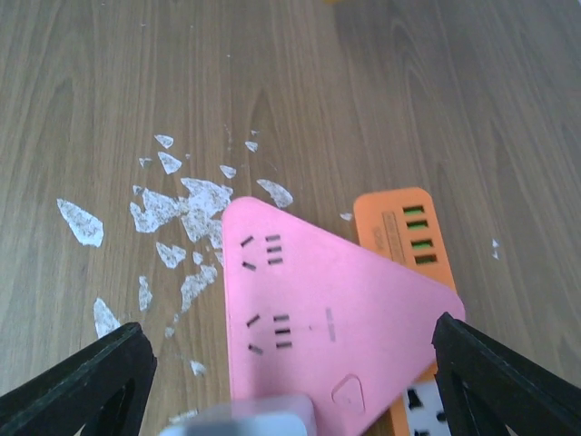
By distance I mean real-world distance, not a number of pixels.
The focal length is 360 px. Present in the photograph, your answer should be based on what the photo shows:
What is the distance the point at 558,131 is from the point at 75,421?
43.4 centimetres

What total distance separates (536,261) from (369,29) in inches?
9.87

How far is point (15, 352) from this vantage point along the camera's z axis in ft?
0.571

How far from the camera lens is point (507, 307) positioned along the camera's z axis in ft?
0.842

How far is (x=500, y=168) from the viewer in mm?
308

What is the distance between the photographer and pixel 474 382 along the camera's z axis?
0.078 m

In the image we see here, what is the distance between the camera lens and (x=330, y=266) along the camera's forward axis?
0.603 feet

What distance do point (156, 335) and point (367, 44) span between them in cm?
29.6

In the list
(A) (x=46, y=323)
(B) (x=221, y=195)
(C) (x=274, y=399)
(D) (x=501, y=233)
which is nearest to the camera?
(C) (x=274, y=399)

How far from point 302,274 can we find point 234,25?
0.224 metres

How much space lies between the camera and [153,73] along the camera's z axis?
0.255 metres

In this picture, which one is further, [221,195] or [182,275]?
[221,195]

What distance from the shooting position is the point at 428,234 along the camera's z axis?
21.5 cm

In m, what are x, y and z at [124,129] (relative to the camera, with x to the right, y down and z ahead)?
(-0.110, -0.059, 0.233)

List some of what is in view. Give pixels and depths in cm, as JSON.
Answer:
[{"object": "white-grey block", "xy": [246, 422], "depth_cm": 11.4}, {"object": "pink socket", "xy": [318, 310], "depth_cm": 17.7}]

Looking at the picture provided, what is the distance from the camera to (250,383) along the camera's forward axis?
0.167m

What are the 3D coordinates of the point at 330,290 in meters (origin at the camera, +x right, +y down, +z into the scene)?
(0.020, 0.036, 0.180)
